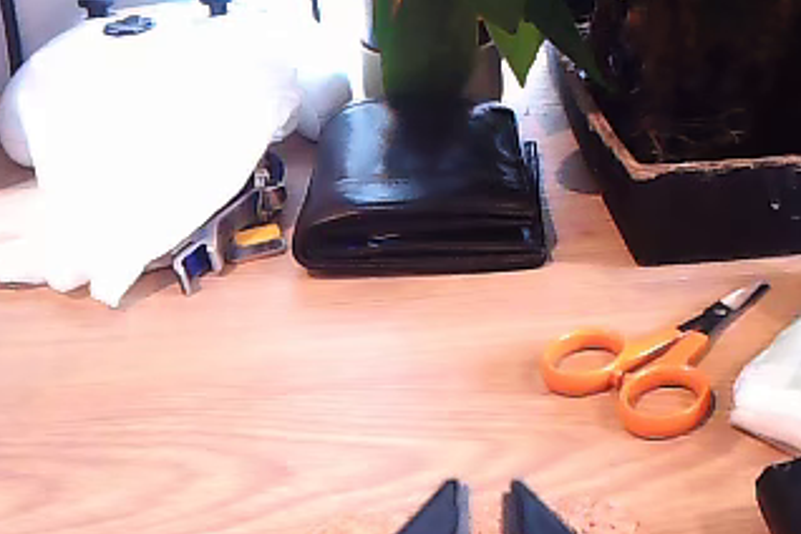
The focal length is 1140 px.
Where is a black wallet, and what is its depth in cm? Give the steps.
Location: (416, 192)
Edge pixels: (309, 190), (540, 184)
Size in the image = sqrt((540 - 309)**2 + (190 - 184)**2) = 231 px
Real size ~ 8.9 cm
Distance = focal length * real size / size in the image = 1140 * 8.9 / 231 = 43.9 cm
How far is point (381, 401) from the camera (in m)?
0.36
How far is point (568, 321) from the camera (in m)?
0.40
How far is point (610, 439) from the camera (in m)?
0.34
